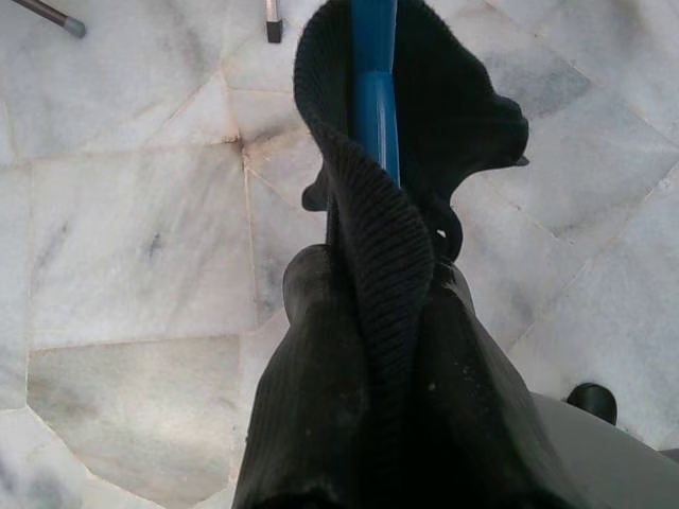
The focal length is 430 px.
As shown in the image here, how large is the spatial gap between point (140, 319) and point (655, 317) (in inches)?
31.26

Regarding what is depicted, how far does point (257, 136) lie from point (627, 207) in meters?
0.60

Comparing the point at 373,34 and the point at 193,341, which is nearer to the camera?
the point at 373,34

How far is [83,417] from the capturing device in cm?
65.0

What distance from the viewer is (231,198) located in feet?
2.23

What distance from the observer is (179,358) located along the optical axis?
2.150ft

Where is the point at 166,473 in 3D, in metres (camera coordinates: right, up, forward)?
(-0.259, -0.326, 0.635)

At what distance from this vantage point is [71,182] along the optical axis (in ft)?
2.29

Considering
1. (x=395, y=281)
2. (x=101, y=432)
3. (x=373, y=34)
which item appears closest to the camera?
(x=395, y=281)

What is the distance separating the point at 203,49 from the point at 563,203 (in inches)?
25.55

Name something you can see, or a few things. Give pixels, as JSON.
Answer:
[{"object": "blue hanger", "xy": [373, 85]}]

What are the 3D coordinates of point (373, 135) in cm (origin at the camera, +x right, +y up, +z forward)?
(0.8, 2.8, 9.7)

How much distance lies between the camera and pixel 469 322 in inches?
2.44

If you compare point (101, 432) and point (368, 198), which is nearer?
point (368, 198)

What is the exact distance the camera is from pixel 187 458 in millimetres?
637

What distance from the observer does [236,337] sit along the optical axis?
65.7 cm

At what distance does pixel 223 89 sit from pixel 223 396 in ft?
1.62

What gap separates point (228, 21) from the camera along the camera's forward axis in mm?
727
